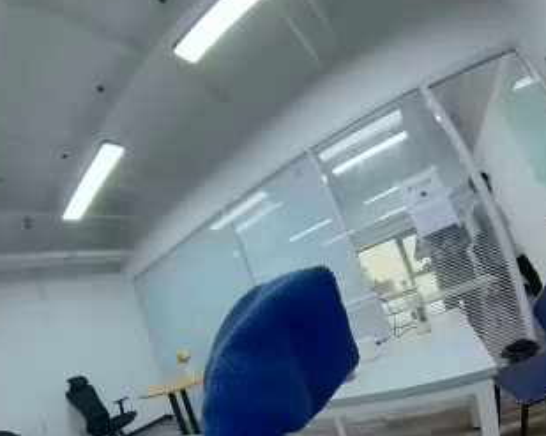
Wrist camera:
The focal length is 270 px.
**camera to the spot at [446, 165] distance pls
[A] 1.01 m
[B] 7.54 m
[C] 3.86 m
[D] 1.98 m**
D

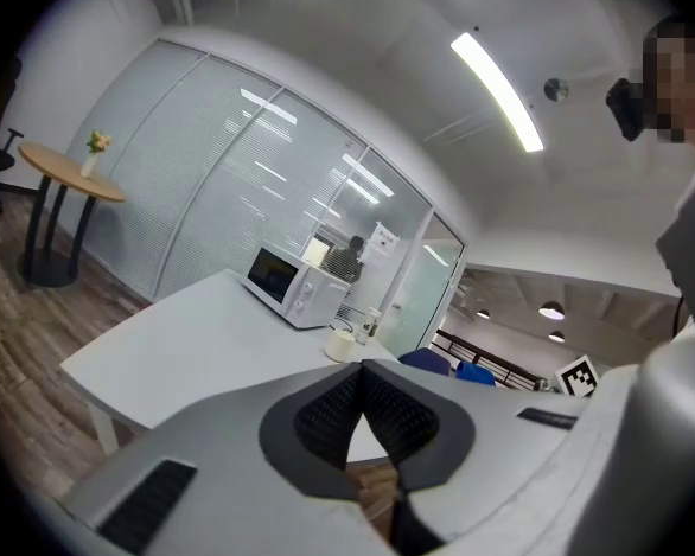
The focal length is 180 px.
**camera to the spot at [460, 217] distance pls
[A] 3.72 m
[B] 1.43 m
[C] 0.88 m
[D] 2.30 m**
D

